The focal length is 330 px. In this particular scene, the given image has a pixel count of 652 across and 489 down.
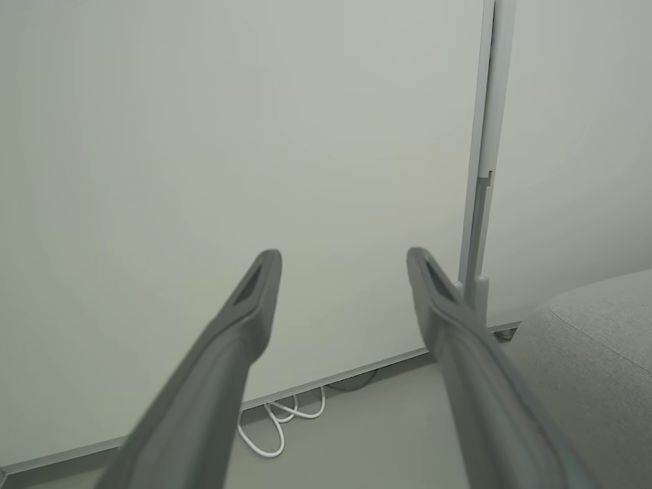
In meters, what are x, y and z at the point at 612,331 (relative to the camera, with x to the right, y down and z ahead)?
(0.388, 0.119, 0.413)

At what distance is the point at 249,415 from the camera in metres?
0.77

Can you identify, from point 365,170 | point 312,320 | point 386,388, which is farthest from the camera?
point 386,388

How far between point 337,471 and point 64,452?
1.644ft

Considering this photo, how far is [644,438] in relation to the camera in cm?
33.6

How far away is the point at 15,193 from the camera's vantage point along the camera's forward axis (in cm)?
47.9

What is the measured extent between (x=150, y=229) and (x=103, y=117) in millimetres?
174

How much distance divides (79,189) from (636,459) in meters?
0.81

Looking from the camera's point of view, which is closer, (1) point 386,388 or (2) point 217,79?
(2) point 217,79

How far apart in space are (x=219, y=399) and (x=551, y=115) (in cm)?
90.2

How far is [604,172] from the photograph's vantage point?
819mm

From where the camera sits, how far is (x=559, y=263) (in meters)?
0.89

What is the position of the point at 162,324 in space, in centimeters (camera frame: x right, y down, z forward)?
(-28.3, 14.0, 60.3)

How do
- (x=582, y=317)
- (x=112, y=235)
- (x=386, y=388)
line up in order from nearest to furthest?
(x=582, y=317) < (x=112, y=235) < (x=386, y=388)

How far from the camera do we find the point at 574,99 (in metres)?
0.71

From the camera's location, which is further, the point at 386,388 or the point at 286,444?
the point at 386,388

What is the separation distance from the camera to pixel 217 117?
52.4 centimetres

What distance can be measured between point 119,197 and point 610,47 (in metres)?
1.07

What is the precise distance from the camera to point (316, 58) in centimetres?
53.7

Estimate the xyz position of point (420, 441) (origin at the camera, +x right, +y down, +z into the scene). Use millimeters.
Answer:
(195, 408, 677)

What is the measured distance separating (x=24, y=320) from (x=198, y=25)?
20.55 inches

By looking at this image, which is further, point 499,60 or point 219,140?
point 499,60

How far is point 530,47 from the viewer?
0.64 meters
